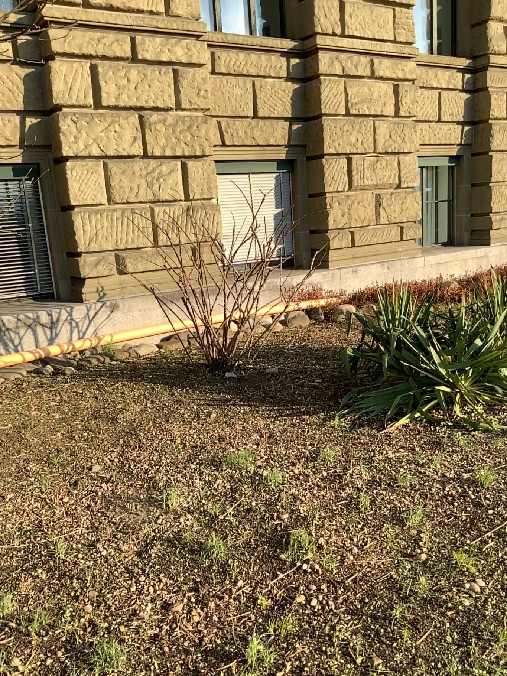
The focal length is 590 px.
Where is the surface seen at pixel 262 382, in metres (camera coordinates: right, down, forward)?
(0.08, 0.36, 4.82)

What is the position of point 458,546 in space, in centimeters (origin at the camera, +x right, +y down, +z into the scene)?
(88, 90, 256)

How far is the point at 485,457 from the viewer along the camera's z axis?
3.30 metres

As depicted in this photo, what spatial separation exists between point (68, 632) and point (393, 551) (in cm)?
133

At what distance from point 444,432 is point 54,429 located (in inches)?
99.0

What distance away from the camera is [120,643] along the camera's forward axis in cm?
205

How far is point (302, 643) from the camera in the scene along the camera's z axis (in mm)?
2023

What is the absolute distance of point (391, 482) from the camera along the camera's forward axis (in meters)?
3.11

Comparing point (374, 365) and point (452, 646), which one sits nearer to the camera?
point (452, 646)

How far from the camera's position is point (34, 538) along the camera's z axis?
106 inches

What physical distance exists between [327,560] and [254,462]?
0.99 m

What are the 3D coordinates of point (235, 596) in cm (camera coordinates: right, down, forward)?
(-7, 100, 229)

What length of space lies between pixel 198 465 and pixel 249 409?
0.91 meters

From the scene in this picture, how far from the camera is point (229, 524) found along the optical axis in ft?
9.13

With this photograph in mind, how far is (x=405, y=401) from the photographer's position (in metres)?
4.08

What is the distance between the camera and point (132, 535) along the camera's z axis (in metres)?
2.73

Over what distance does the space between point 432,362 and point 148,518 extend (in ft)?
7.60

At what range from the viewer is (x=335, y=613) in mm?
2173

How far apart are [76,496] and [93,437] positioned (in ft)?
2.55
